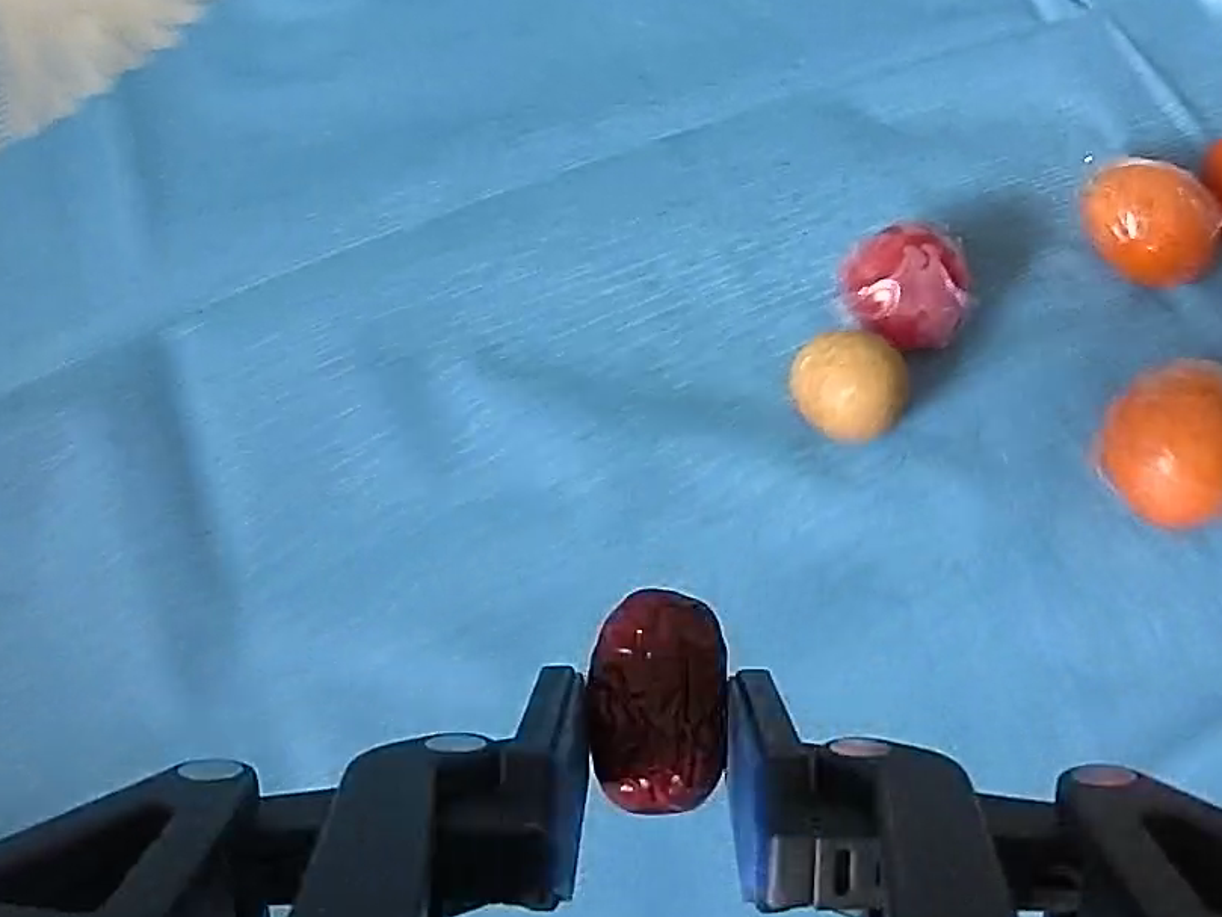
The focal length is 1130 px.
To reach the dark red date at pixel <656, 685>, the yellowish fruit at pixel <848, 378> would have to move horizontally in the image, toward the left.
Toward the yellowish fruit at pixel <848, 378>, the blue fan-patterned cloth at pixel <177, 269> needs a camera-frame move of 7.1 inches right, 1.3 inches down and 1.6 inches back.
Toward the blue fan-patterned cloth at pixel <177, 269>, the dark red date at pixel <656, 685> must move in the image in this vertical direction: up.
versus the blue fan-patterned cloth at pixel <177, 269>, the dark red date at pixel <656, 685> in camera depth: closer
